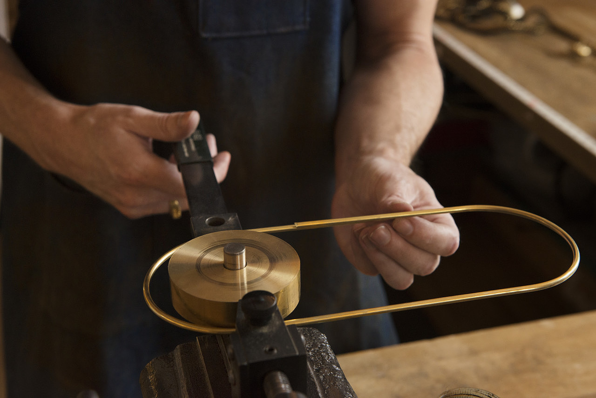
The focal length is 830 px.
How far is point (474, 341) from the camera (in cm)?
79.1
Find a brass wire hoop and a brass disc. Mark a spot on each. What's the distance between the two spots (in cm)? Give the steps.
Brass wire hoop: at (393, 306), depth ≈ 55.5 cm
Brass disc: at (227, 284), depth ≈ 52.2 cm
Difference in the image plane ≈ 10.9 cm
Depth difference = 55.5 − 52.2 = 3.3 cm
Straight-line distance = √(difference in the image plane² + depth difference²) = √(10.9² + 3.3²) = 11.4 cm
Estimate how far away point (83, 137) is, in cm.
79.5
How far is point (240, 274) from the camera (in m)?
0.526
